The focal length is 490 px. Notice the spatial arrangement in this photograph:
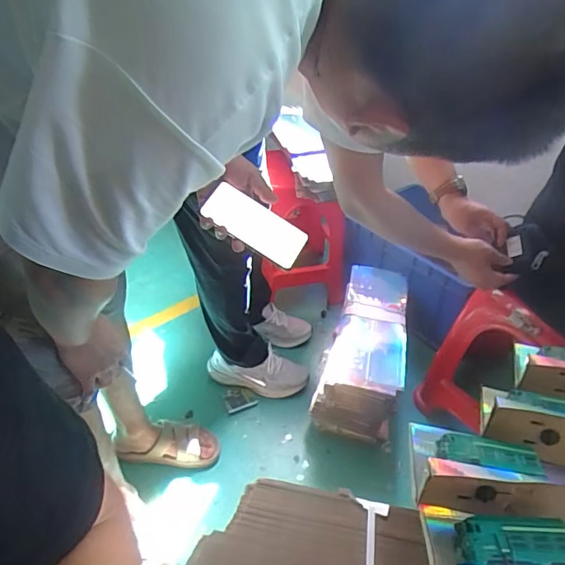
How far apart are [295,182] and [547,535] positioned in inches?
45.85

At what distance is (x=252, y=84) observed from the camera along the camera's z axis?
0.35 metres

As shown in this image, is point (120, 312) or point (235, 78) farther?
point (120, 312)

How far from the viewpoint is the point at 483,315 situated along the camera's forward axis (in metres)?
1.25

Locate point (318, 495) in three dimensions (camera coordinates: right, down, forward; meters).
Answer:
(0.075, 0.444, 1.020)

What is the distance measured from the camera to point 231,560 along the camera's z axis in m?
0.91

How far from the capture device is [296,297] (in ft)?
5.82

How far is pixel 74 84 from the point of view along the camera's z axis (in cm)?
35.1

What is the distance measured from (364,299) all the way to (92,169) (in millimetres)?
1185

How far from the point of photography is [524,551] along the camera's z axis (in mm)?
389

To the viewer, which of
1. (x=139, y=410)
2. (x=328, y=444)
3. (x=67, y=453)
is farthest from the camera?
(x=328, y=444)

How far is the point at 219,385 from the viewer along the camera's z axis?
4.814 ft

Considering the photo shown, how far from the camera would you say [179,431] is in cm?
126.3

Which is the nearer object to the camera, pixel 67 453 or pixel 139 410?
pixel 67 453

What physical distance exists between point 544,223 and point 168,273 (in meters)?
1.26

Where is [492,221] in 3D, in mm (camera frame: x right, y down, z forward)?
(449, -131, 1048)

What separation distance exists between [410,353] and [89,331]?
1204 millimetres

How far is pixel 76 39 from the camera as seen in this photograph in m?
0.34

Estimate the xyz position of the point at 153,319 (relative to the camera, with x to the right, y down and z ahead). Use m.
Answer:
(-0.456, 0.133, 1.731)

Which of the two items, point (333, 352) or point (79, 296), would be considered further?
point (333, 352)

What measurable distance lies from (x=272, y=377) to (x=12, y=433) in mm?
1172

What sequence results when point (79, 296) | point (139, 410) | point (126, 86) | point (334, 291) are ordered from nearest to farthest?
point (126, 86)
point (79, 296)
point (139, 410)
point (334, 291)

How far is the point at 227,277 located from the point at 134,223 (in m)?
0.79
